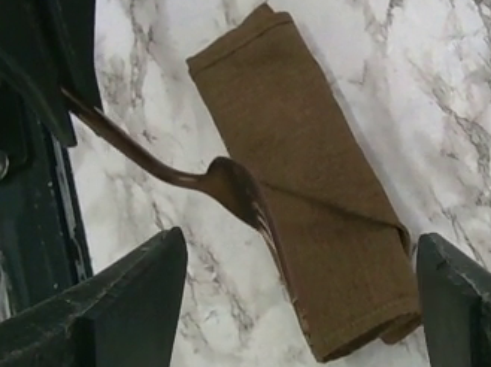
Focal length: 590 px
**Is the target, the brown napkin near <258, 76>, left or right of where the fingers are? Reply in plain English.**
The brown napkin near <258, 76> lies to the gripper's left.

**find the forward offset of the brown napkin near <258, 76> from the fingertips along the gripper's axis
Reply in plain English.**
Along the tool axis, the brown napkin near <258, 76> sits beyond the tool tip by 0.240 meters.

